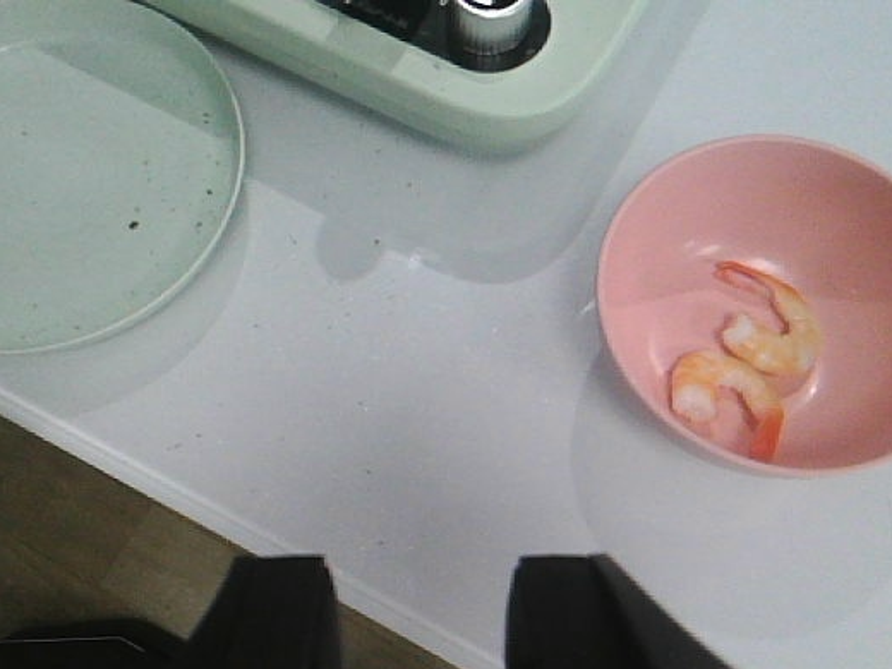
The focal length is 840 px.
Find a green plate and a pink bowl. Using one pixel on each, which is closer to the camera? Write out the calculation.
Green plate: pixel (52, 144), depth: about 39.5 cm
Pink bowl: pixel (791, 206), depth: about 34.5 cm
Comparison: 34.5 < 39.5
Answer: pink bowl
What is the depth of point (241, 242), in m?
0.381
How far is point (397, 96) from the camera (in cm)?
34.8
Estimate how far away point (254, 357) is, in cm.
36.5
